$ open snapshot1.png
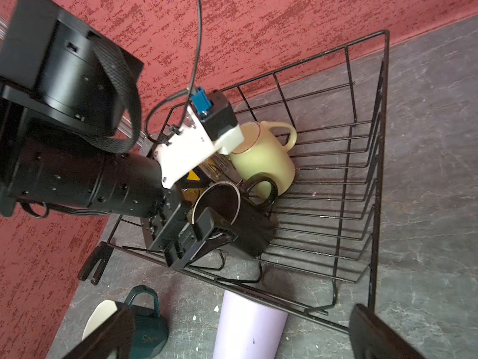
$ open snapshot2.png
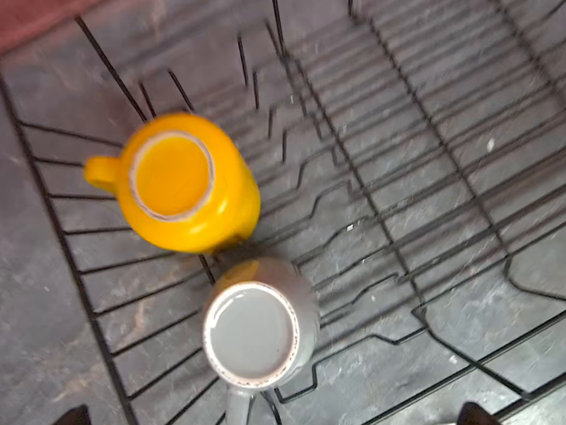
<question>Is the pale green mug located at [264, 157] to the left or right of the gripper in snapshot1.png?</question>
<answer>right</answer>
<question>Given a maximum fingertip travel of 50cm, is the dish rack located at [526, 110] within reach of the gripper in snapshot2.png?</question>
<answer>yes</answer>
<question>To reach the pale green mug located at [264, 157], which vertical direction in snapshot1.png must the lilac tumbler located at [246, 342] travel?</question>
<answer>up</answer>
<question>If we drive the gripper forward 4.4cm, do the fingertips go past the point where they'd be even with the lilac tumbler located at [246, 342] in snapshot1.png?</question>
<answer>no</answer>
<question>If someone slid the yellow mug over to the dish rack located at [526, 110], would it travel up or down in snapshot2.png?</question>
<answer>up</answer>
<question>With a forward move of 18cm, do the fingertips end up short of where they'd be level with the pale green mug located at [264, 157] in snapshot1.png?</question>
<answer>yes</answer>
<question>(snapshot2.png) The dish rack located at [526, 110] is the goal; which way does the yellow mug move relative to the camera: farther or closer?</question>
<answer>farther</answer>
